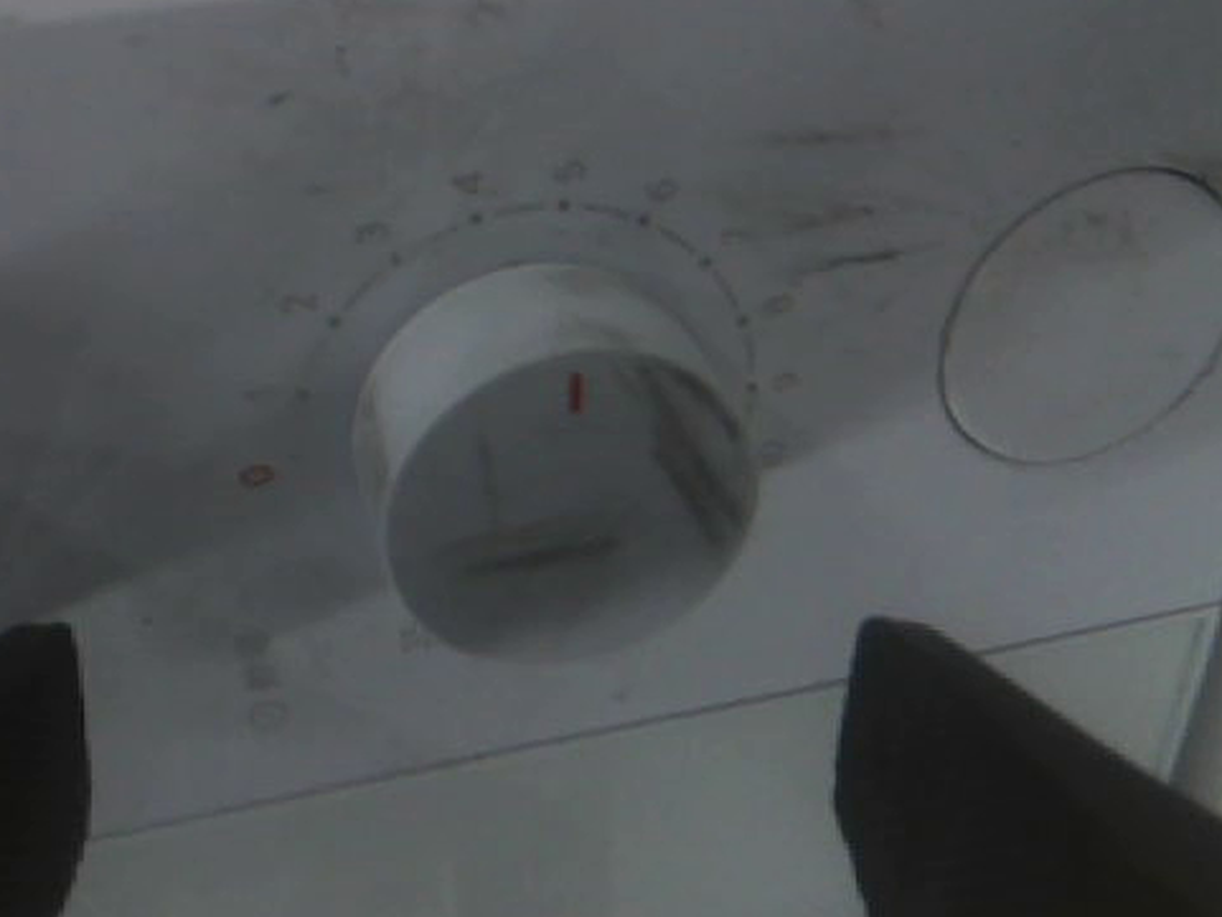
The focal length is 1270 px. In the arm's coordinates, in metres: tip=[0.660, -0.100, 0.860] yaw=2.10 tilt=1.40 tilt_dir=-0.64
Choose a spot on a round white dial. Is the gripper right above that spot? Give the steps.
Round white dial: pixel (552, 461)
Going straight down, the gripper lands at: (556, 698)
Offset right in the image: about -0.011 m
Offset up in the image: about 0.023 m
Image right, in the arm's axes = (cos(yaw), sin(yaw)) = (cos(2.10), sin(2.10)) = (-0.505, 0.863)
Image up, in the arm's axes = (-sin(yaw), cos(yaw)) = (-0.863, -0.505)
Move = offset right * image right + offset up * image up = -0.011 * (-0.505, 0.863) + 0.023 * (-0.863, -0.505) = (-0.014, -0.021) m
New position = tip + move = (0.660, -0.100) + (-0.014, -0.021) = (0.646, -0.121) m
Length of the move = sqrt((-0.014)^2 + (-0.021)^2) = 0.025 m
Lined up (within 0.02 m)? 0.025 >= 0.02, so no
